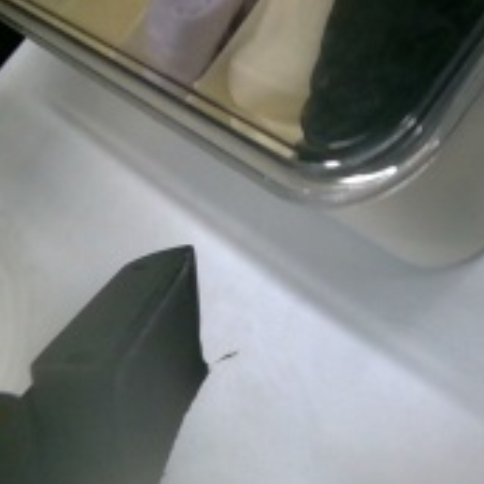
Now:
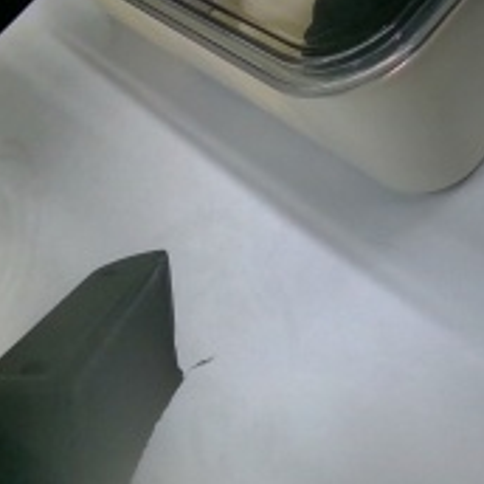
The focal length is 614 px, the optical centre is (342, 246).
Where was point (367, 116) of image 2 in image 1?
[383, 211]
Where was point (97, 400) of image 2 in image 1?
on the gripper
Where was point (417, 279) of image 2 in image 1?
[445, 362]
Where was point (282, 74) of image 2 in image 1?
[285, 179]
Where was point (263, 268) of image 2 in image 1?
[276, 352]
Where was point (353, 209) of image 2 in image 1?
[367, 284]
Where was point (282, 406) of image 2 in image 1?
out of view
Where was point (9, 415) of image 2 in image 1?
on the gripper
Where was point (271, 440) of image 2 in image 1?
out of view
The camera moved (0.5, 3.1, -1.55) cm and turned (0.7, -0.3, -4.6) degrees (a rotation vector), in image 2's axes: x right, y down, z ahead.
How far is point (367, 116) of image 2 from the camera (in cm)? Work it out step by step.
Same point in image 1: (383, 211)
Lens distortion: small
With the camera's turn undone = (383, 211) rotated by (-0.7, 0.3, 4.6) degrees = (389, 222)
Disparity in y = 222 - 116 = 106 px
Pixels from centre = 222 - 246 = -24 px
Depth = (focal length × move down - pixels from centre × move ahead) / disparity = (614 × 3.1 - (-24) × (-1.55)) / 106 = (1903.4 - 37.2) / 106 = 1866.2 / 106 = 17.6 cm
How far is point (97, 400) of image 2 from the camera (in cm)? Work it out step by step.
Same point in image 1: it moves with the camera, so can't triangulate
Estimated depth ≈ 7.1 cm
